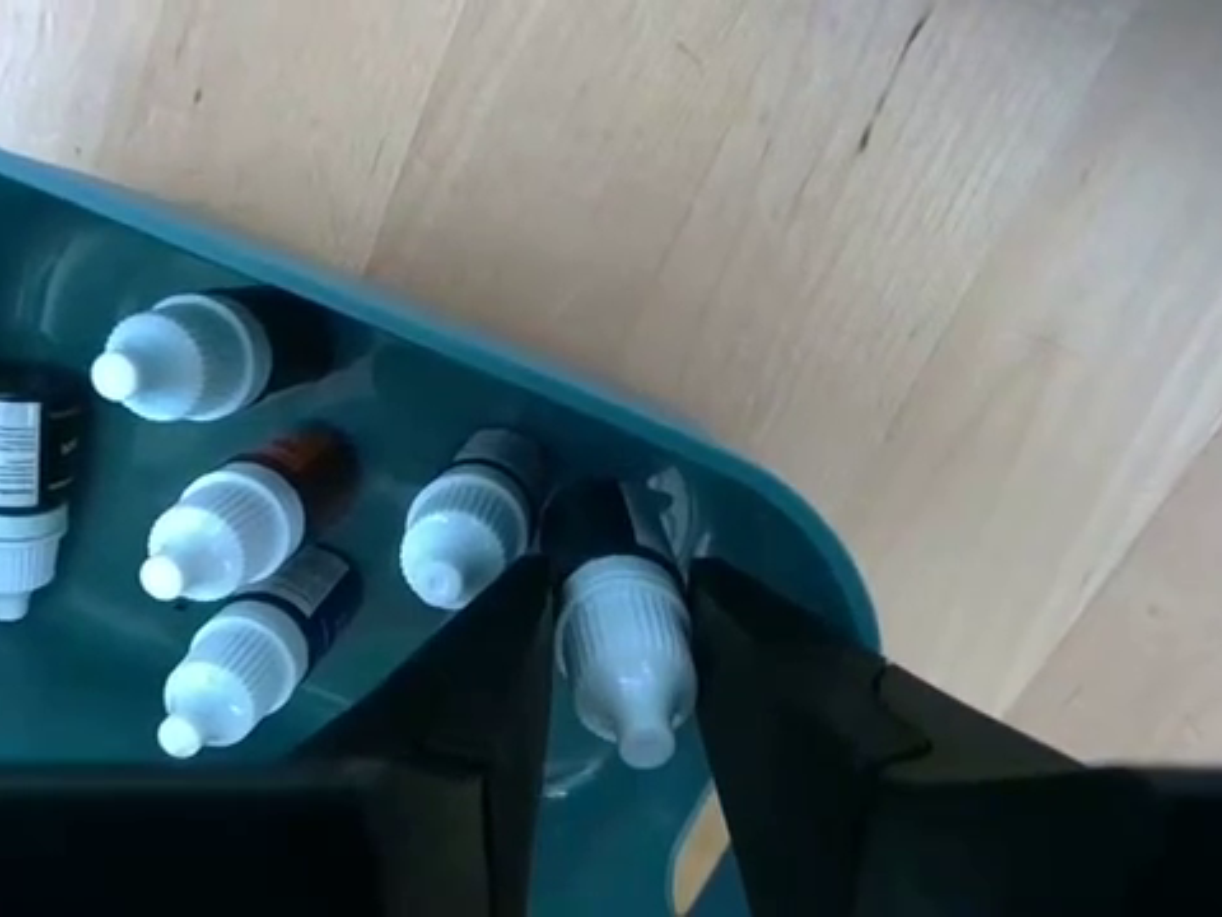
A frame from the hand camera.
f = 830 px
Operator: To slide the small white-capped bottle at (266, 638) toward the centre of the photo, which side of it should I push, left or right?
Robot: left
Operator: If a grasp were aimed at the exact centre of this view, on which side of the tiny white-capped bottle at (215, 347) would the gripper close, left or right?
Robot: right
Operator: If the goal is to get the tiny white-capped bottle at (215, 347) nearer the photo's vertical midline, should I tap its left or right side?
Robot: left
